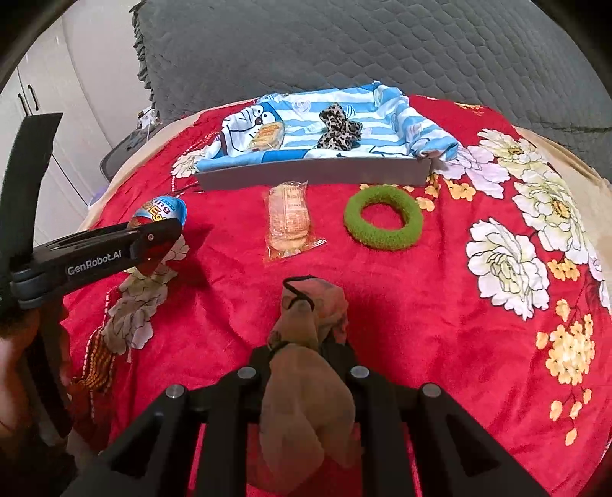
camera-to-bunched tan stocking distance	2.7 inches.
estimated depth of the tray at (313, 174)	10.2 inches.
